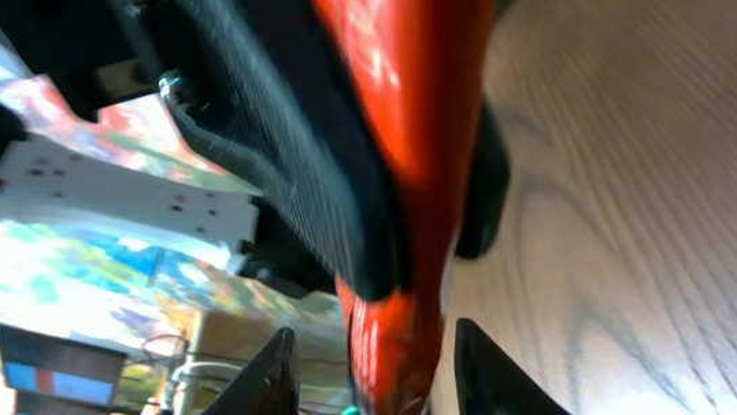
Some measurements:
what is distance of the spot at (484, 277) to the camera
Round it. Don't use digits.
Thirty-six centimetres
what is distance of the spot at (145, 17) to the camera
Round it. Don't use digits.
Seven centimetres
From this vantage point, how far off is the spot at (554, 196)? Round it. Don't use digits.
Thirty-two centimetres
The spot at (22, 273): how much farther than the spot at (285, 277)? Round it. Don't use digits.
Ninety-seven centimetres
